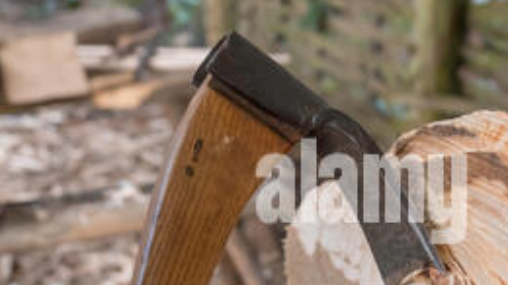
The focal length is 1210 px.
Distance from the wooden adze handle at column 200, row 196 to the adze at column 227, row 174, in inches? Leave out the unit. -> 0.8
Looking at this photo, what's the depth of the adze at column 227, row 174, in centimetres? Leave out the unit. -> 71.5
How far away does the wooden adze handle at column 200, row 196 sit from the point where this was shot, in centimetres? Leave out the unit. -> 71.5
